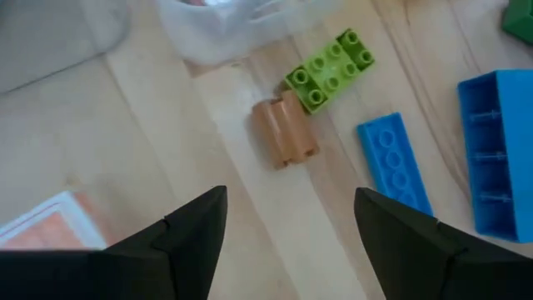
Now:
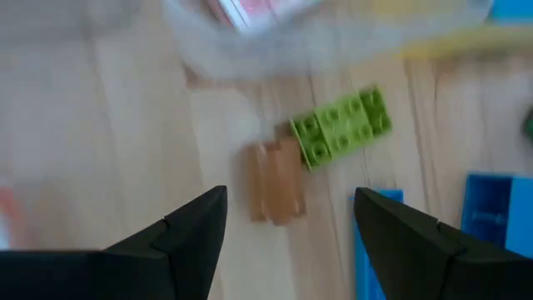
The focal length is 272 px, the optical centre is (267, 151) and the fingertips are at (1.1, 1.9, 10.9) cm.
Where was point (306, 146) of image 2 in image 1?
[303, 95]
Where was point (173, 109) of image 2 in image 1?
[185, 97]
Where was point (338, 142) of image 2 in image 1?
[330, 85]
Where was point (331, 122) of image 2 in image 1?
[318, 69]
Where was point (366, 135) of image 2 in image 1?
[353, 72]
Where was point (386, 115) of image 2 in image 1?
[364, 49]
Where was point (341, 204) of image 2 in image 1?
[348, 137]
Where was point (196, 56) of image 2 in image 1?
[188, 44]
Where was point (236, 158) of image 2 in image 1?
[248, 121]
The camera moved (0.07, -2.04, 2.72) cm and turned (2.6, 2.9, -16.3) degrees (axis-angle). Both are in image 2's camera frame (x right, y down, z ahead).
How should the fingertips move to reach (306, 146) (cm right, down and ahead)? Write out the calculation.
Same point in image 1: (303, 95)
Lens distortion: small
Corrected for the turn = (303, 95) rotated by (-2.6, -2.9, 16.3) degrees = (301, 118)
Parallax in y = 118 - 146 = -28 px
Pixels from centre = 118 - 151 = -33 px
Depth = (focal length × move down - pixels from centre × move ahead) / parallax = (272 × (-2.04) - (-33) × 2.72) / (-28) = (-554.88 - (-89.76)) / (-28) = -465.12 / (-28) = 16.6 cm
Right of the camera = (x - centre x) × depth / focal length = (306 - 267) × 16.6 / 272 = 2.4 cm
Down from the camera = (y - centre y) × depth / focal length = (146 - 151) × 16.6 / 272 = -0.3 cm
From the fingertips = (right, down, depth) - fingertips = (2.4, -0.3, 16.6) - (1.1, 1.9, 10.9) = (1.3, -2.2, 5.7) cm
Between the fingers? no
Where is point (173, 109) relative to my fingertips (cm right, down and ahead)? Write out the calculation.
Same point in image 1: (185, 97)
Lens distortion: small
Corrected for the turn = (185, 97) rotated by (-2.6, -2.9, 16.3) degrees = (188, 86)
Parallax in y = 86 - 109 = -23 px
Pixels from centre = 86 - 151 = -65 px
Depth = (focal length × move down - pixels from centre × move ahead) / parallax = (272 × (-2.04) - (-65) × 2.72) / (-23) = (-554.88 - (-176.8)) / (-23) = -378.08 / (-23) = 16.4 cm
Right of the camera = (x - centre x) × depth / focal length = (173 - 267) × 16.4 / 272 = -5.7 cm
Down from the camera = (y - centre y) × depth / focal length = (109 - 151) × 16.4 / 272 = -2.5 cm
From the fingertips = (right, down, depth) - fingertips = (-5.7, -2.5, 16.4) - (1.1, 1.9, 10.9) = (-6.8, -4.4, 5.5) cm
Between the fingers? no
